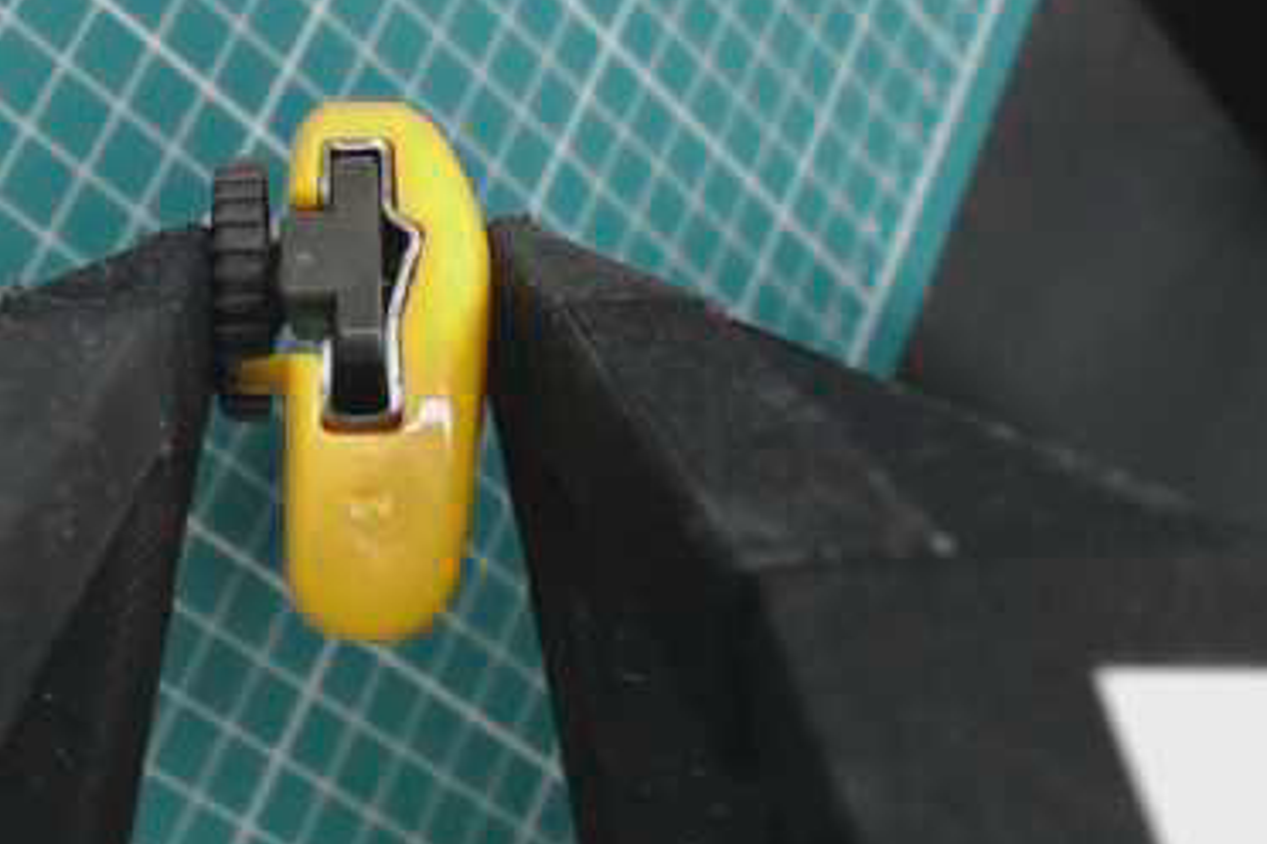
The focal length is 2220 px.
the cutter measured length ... 4 centimetres
